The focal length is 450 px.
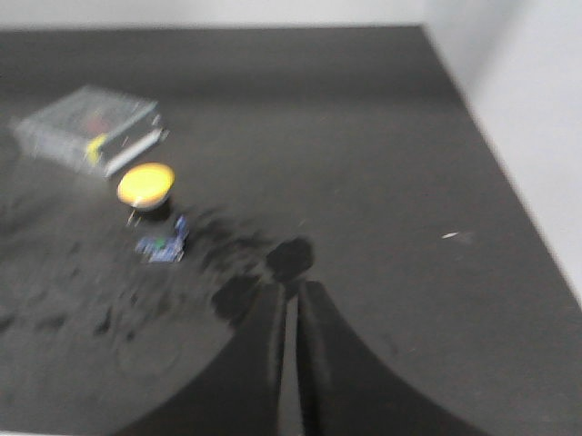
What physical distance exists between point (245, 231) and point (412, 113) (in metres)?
0.288

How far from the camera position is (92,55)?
0.722 meters

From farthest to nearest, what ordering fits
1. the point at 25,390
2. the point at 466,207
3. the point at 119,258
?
the point at 466,207 → the point at 119,258 → the point at 25,390

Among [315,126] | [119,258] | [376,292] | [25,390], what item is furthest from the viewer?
[315,126]

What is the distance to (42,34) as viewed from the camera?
0.807m

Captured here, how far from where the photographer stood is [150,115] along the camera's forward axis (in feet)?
1.652

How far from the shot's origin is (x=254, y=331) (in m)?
0.099

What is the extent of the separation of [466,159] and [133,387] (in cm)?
38.6

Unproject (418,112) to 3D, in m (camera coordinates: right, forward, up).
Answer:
(0.161, 0.569, 0.115)

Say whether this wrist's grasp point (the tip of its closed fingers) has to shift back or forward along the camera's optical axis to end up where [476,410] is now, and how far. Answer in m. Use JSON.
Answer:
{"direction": "forward", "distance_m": 0.160}

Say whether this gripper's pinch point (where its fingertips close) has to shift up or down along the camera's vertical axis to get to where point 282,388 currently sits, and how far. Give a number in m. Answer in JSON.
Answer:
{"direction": "down", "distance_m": 0.092}

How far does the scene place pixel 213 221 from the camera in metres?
0.417

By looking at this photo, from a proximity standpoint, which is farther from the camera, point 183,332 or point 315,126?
point 315,126

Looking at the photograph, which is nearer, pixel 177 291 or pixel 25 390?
pixel 25 390

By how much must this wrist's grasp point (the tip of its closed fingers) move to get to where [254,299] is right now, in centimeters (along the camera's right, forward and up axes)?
(-2.9, 22.9, -4.5)

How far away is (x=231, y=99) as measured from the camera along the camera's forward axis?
1.975 feet

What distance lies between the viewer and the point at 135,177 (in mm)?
346

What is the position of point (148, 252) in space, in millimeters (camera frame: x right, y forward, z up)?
(-118, 377, -41)

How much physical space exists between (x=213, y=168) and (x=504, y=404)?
0.335m

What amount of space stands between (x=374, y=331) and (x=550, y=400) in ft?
0.376

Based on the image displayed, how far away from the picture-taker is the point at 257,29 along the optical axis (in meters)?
0.807

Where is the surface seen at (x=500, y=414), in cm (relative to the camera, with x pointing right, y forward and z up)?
(12.8, 27.8, -12.9)

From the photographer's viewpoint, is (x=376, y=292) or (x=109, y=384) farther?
(x=376, y=292)

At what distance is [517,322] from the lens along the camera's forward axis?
327 millimetres

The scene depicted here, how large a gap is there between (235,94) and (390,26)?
0.361m

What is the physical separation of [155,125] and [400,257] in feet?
1.023

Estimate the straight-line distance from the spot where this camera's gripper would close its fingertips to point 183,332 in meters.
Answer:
0.228
